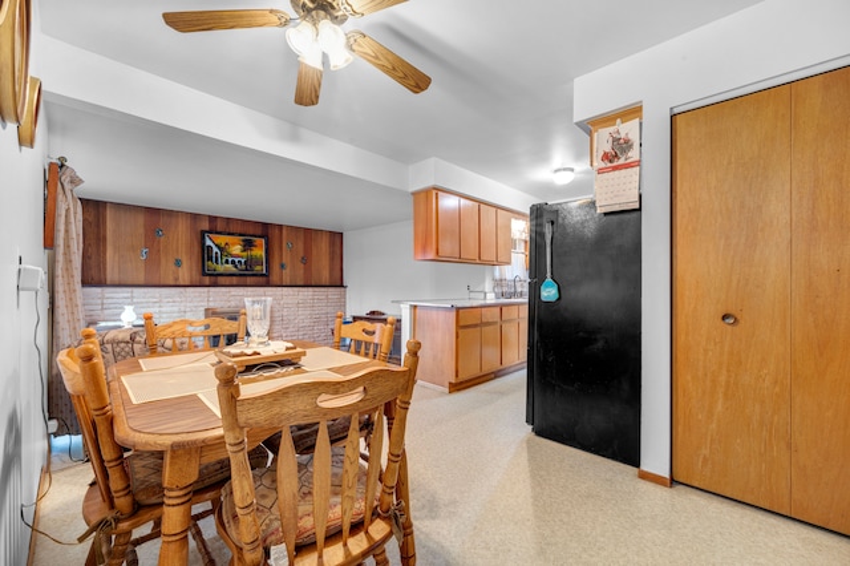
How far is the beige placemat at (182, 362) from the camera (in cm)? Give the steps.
Edge pixels: (139, 365), (216, 356)
True span: about 35.7 cm
Span in the image = sqrt((216 - 139)^2 + (365 - 356)^2) = 78 px
Focal length: about 370 px
Distance = focal length * true span / span in the image = 370 * 35.7 / 78 = 169.3 cm
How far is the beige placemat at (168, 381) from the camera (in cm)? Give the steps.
Edge pixels: (126, 390), (215, 376)
True span: about 32.5 cm
Span in the image = sqrt((215 - 126)^2 + (390 - 376)^2) = 90 px
Distance = focal length * true span / span in the image = 370 * 32.5 / 90 = 133.6 cm
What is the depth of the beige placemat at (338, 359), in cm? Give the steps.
Edge pixels: (301, 365), (368, 359)
True span: about 32.2 cm
Span in the image = sqrt((368 - 301)^2 + (365 - 359)^2) = 67 px
Distance = focal length * true span / span in the image = 370 * 32.2 / 67 = 177.8 cm
